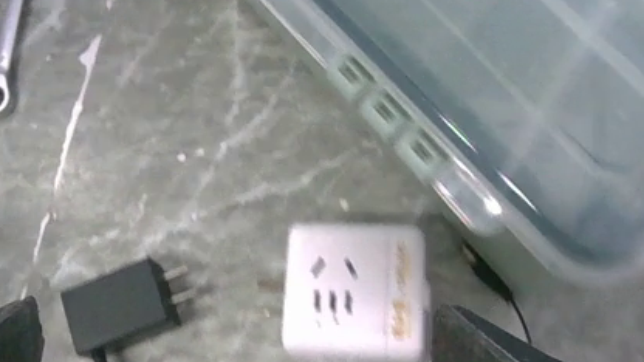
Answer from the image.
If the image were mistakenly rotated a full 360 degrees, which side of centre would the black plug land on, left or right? left
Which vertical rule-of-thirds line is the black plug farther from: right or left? right
